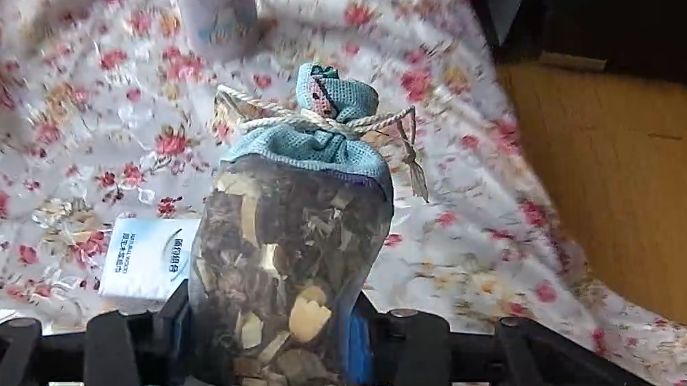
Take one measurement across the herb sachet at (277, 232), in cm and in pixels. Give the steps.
Physical size ~ 4.1 cm
Edges: (202, 220), (379, 249)
Apparent size = sqrt((379 - 202)**2 + (249 - 220)**2) = 179 px
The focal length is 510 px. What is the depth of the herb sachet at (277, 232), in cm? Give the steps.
Distance = focal length * physical size / apparent size = 510 * 4.1 / 179 = 11.7 cm
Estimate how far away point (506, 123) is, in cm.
33.8
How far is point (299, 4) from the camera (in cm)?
42.5
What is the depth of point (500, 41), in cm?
86.2
